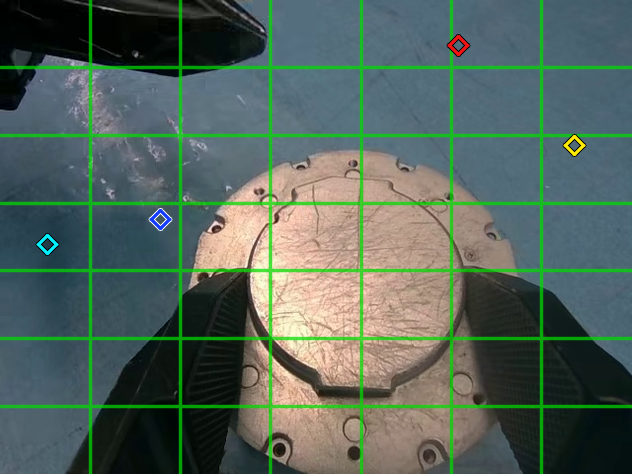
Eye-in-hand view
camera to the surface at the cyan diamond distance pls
Around 15.1 cm
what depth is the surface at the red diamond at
Around 21.3 cm
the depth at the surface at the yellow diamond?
Around 18.1 cm
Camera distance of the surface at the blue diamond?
Around 15.8 cm
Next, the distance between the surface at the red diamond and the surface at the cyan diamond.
Around 22.3 cm
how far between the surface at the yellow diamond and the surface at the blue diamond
Around 18.9 cm
